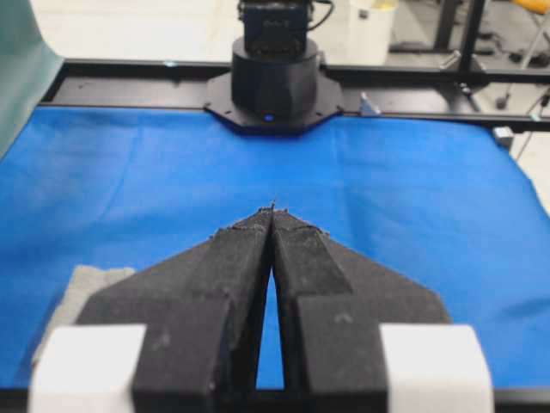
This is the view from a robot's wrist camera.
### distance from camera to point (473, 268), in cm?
It's 54.5 centimeters away.

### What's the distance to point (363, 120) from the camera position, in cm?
Somewhere near 77.3 centimeters.

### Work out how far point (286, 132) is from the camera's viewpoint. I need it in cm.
It's roughly 72.3 centimeters from the lens.

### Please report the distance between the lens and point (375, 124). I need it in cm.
About 77.0 centimeters from the camera.

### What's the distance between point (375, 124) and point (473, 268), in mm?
Around 290 millimeters, point to point.

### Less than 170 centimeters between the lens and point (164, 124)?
yes

